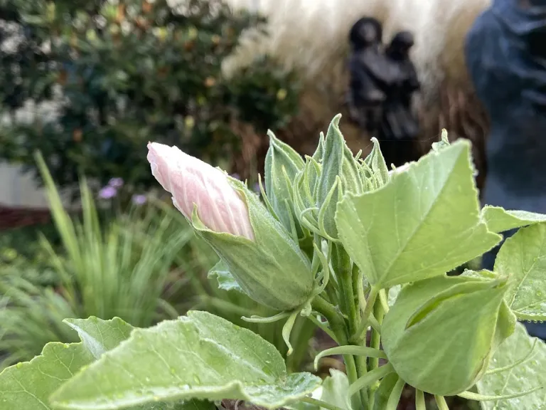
Input: Calculate the distance from the hibiscus flower bud at pixel x=236, y=228 to the green stem at pixel x=351, y=305.
Output: The distance is about 4.9 cm.
Input: Work out whether the hibiscus flower bud at pixel x=236, y=228 or the green calyx at pixel x=446, y=331 is the more distant one.
Output: That's the hibiscus flower bud.
Input: Would the green stem at pixel x=351, y=305 be farther from the viewpoint than the large green leaf at pixel x=416, y=221?
Output: Yes
Input: Roughly how much farther back than the spot at x=394, y=188 is the spot at x=190, y=191?
Output: Around 3.6 cm, I think.
Input: From the camera's point of view, is the green leaf at pixel x=187, y=369 or the spot at x=225, y=209 farther away?
Output: The spot at x=225, y=209 sits farther back.
Input: distance from camera to the spot at x=424, y=349?
Output: The camera is 20.0 cm from the spot at x=424, y=349.
Input: Tell me the distance between the green leaf at pixel x=187, y=369 and the green calyx at pixel x=446, y=331.
Output: It's about 7.4 cm.
